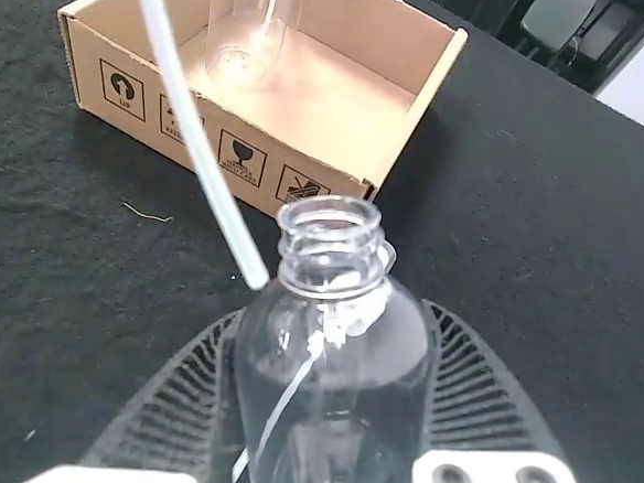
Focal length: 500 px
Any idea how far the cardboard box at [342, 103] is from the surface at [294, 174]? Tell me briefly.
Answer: approx 102 mm
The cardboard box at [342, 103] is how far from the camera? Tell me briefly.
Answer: 292 mm, roughly.
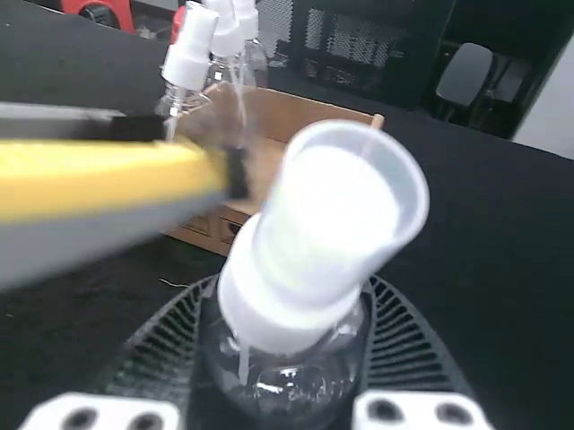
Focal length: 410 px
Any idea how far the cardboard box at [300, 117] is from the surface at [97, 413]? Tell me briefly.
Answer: approx 311 mm
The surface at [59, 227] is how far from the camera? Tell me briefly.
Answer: 65 mm, roughly.
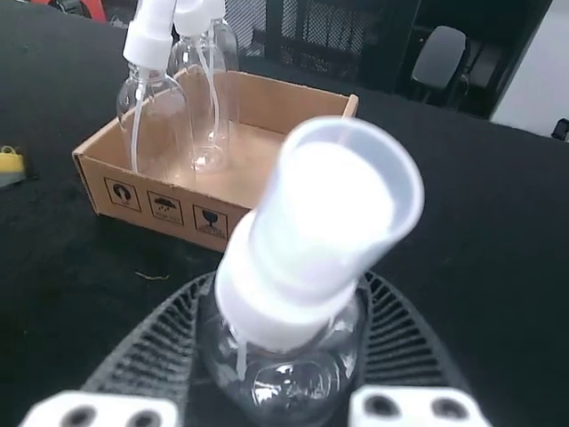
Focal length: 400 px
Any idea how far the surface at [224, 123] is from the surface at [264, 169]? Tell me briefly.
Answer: approx 46 mm
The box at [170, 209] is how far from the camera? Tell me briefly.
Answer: 253 mm, roughly.
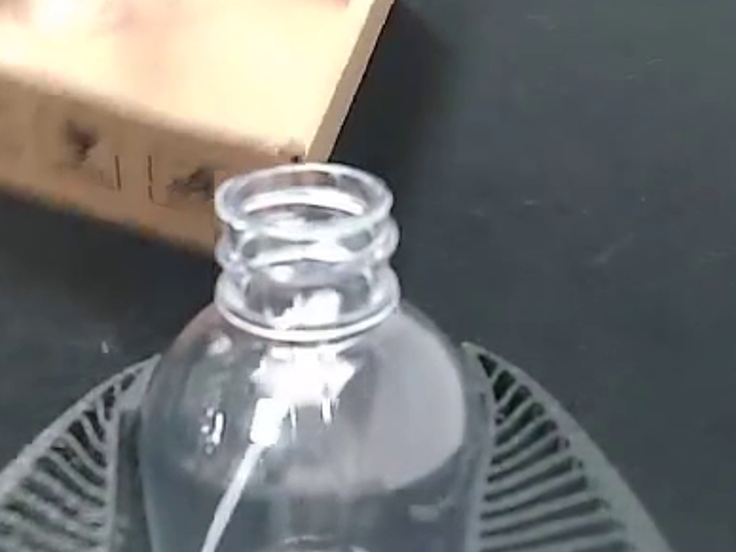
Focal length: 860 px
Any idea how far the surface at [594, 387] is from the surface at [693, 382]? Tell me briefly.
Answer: approx 28 mm
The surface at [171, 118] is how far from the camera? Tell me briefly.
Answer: 200 mm, roughly.
